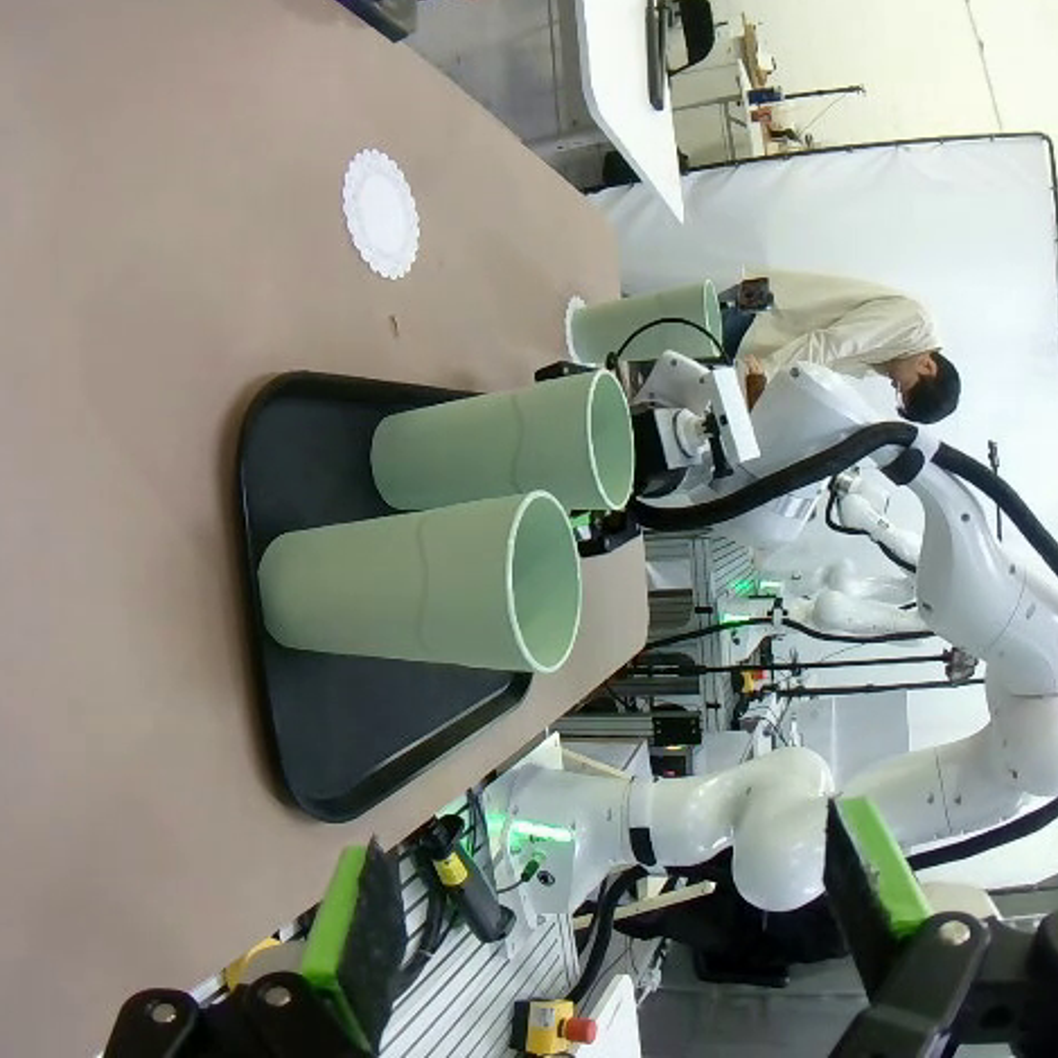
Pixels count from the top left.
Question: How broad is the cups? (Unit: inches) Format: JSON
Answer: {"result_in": 2.9}

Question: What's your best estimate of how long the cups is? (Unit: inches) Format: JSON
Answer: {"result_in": 6.7}

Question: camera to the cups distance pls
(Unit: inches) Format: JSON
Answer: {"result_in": 14.2}

